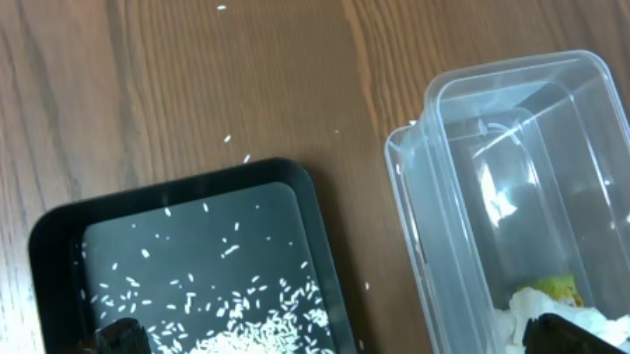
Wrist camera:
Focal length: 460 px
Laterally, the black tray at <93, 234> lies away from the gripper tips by 17 centimeters left.
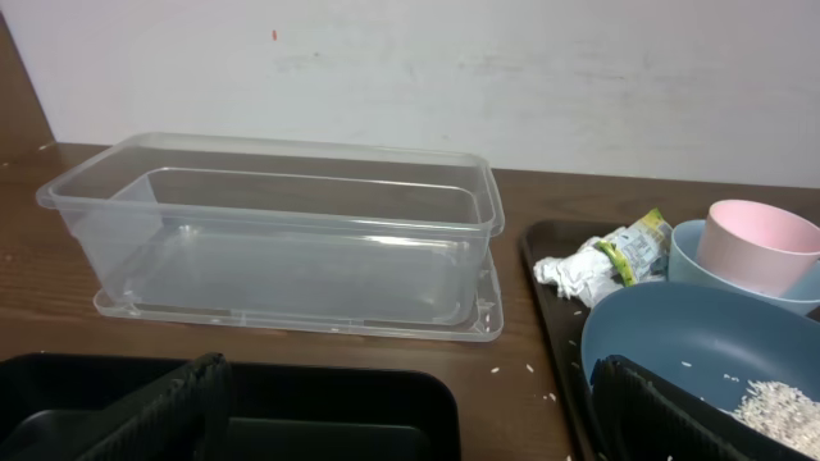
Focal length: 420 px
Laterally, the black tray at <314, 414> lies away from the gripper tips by 6 centimeters left.
